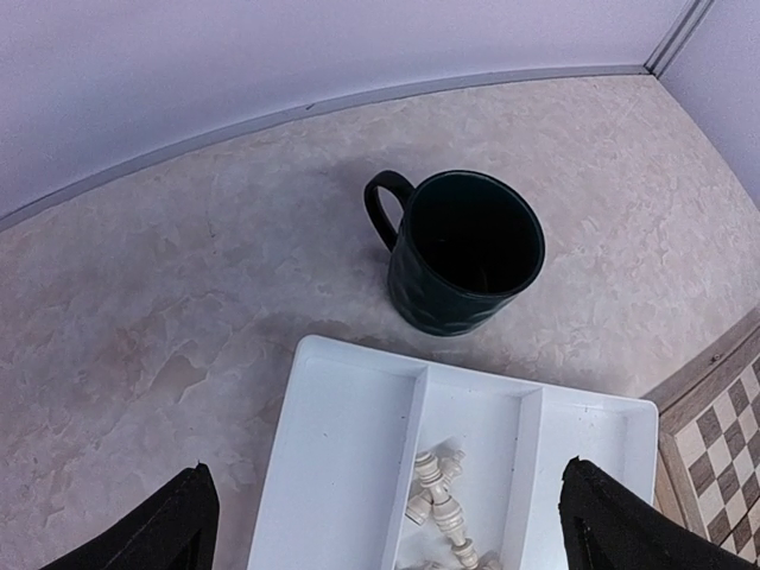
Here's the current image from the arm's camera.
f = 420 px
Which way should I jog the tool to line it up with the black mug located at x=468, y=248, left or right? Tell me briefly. Right, no doubt.
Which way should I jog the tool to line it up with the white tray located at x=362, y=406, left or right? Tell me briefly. Left, no doubt.
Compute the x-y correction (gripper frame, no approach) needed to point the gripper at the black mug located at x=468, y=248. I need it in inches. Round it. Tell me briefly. You'd move 3 in to the right and 1 in down.
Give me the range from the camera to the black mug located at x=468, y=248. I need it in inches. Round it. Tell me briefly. Roughly 12 in.
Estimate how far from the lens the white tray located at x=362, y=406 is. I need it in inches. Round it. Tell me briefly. 11 in.
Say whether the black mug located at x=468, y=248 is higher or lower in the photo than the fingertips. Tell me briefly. The black mug located at x=468, y=248 is higher in the photo.
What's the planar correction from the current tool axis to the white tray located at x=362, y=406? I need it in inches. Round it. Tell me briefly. It's 1 in to the left and 4 in down.
